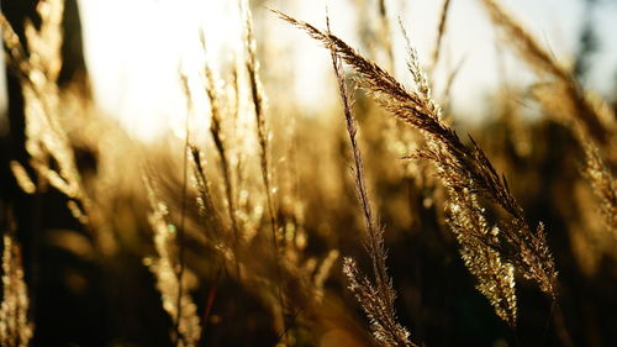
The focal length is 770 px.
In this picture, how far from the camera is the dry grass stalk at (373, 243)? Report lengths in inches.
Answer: 17.3
